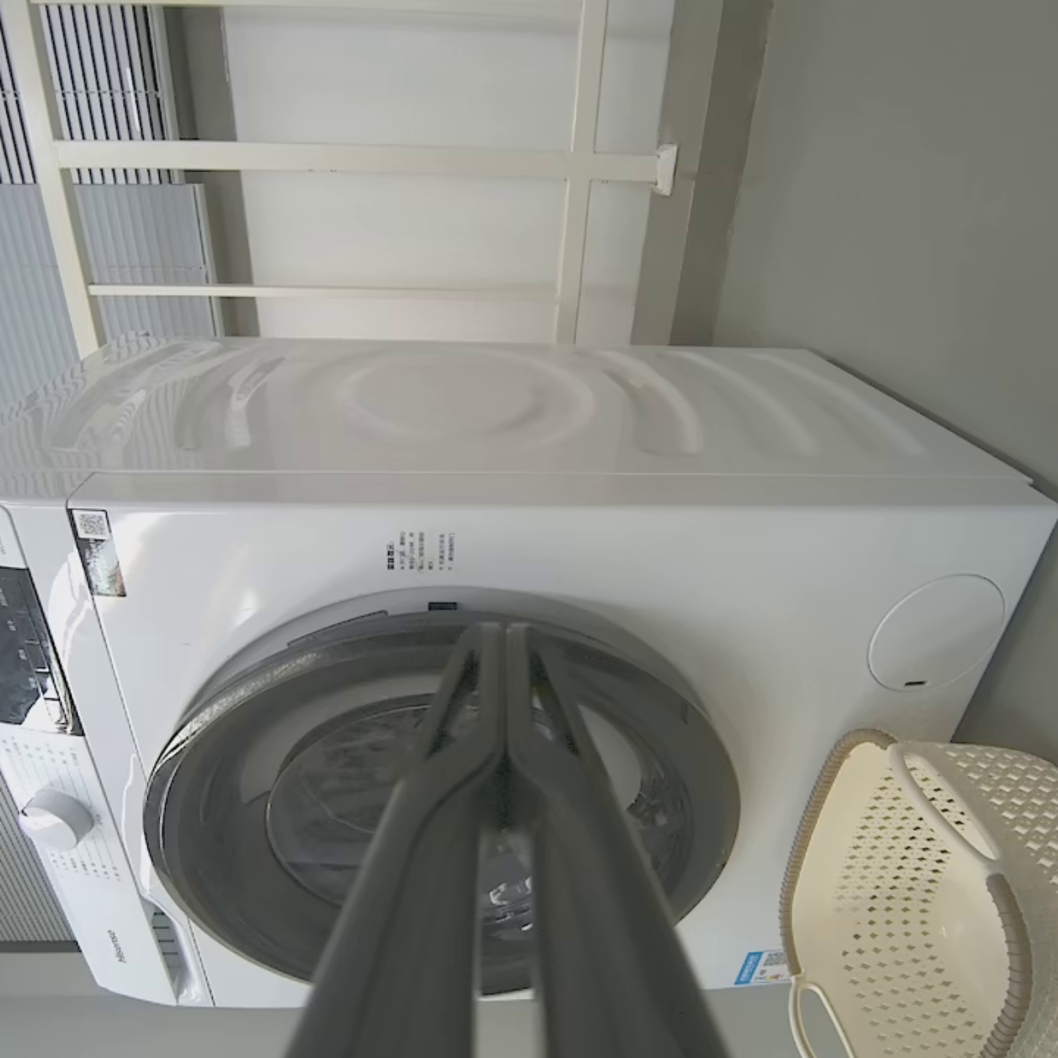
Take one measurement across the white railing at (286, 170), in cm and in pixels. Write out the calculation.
Actual span ≈ 94.9 cm
Edges: (36, 177), (675, 160)
Span in the image = √((675 - 36)² + (177 - 160)²) = 639 px
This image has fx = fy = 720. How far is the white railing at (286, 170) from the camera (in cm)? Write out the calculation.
Distance = focal length × actual span / span in the image = 720 × 94.9 / 639 = 106.9 cm
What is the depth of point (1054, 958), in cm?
37.0
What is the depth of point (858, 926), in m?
0.628
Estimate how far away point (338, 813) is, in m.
0.590
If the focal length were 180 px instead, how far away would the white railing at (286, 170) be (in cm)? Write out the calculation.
Distance = focal length × actual span / span in the image = 180 × 94.9 / 639 = 26.7 cm
